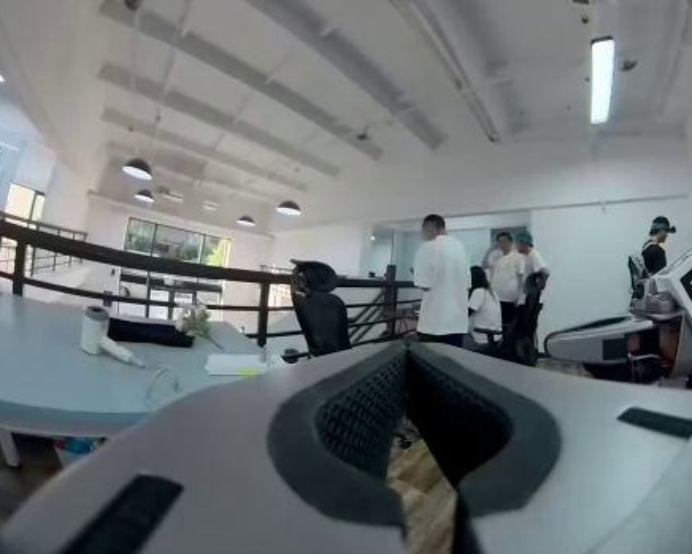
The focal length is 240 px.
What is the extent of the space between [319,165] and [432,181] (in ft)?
9.414

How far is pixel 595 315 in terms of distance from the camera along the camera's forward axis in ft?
6.890

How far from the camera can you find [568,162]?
2206 millimetres

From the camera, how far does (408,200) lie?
4218 millimetres

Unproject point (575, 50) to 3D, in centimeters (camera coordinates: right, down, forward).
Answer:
(227.5, -227.8, 100.5)

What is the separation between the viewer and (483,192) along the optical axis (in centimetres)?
321.0

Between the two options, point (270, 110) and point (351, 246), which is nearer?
point (270, 110)

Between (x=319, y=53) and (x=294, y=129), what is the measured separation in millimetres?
2282

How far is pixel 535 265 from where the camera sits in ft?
6.450

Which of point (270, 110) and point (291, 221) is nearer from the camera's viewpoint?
point (270, 110)

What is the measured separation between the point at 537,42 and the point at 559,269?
9.494 feet

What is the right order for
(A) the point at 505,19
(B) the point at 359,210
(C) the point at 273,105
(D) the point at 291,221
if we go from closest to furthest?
(A) the point at 505,19 < (C) the point at 273,105 < (B) the point at 359,210 < (D) the point at 291,221

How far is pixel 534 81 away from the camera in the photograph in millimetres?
1682

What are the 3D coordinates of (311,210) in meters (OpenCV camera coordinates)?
(-0.943, -1.734, 6.280)

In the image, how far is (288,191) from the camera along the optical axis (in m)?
6.687

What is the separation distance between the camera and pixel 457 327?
4.706 feet

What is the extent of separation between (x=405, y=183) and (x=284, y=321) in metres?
3.486

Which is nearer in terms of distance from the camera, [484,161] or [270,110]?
[484,161]

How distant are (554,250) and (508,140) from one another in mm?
1950

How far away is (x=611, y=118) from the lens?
1482 mm

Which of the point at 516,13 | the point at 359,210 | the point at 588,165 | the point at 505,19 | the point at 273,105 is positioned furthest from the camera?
the point at 359,210

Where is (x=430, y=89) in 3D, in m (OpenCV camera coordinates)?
(1.071, -2.562, 2.495)

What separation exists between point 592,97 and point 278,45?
375.4 centimetres
